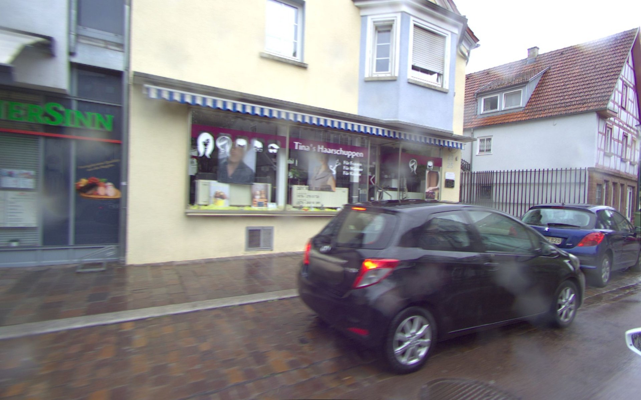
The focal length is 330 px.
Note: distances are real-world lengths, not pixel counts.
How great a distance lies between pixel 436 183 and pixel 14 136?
33.2 ft

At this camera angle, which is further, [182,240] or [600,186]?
[600,186]

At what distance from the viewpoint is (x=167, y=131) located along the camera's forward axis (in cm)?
646

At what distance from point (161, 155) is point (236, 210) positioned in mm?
1810

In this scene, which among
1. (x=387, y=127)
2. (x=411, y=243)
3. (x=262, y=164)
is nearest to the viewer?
(x=411, y=243)

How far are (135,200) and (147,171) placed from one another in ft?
1.86

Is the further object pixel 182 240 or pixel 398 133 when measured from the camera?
pixel 398 133

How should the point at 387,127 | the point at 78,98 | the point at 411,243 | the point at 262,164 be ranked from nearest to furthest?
the point at 411,243, the point at 78,98, the point at 387,127, the point at 262,164

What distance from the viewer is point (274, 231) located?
7736 millimetres

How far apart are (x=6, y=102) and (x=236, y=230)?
441cm

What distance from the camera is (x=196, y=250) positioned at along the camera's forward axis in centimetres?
687

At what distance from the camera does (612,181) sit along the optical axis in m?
18.8

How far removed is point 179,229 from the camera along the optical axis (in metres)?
6.69

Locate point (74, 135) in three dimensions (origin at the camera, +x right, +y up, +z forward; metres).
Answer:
(-4.54, 1.18, 6.01)

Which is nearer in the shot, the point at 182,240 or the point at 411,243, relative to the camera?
the point at 411,243

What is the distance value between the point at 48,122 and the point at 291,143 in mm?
4572

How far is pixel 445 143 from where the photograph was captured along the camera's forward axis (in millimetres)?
9974

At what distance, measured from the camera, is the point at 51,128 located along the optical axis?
5898 millimetres

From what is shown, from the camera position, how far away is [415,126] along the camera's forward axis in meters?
9.27

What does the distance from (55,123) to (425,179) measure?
355 inches

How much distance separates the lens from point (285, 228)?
7.89m

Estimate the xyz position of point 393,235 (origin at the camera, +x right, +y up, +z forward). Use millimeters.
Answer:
(644, -288, 2993)

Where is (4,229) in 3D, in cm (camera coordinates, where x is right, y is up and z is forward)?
(-558, -45, 576)
